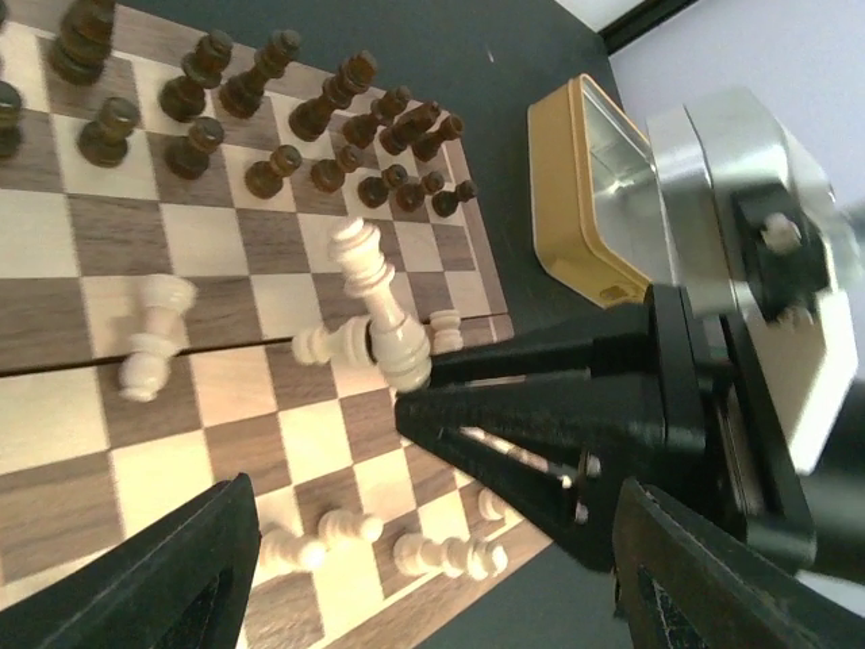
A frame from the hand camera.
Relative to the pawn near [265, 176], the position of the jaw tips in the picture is lower.
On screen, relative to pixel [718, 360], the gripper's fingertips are lower.
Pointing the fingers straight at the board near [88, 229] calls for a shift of 12.1 centimeters left and 2.4 centimeters up.
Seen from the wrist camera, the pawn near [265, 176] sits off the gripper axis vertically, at 3.2 centimeters up.
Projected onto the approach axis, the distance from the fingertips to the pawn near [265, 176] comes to 15.8 centimeters.
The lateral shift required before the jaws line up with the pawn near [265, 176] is 7.5 centimeters left.
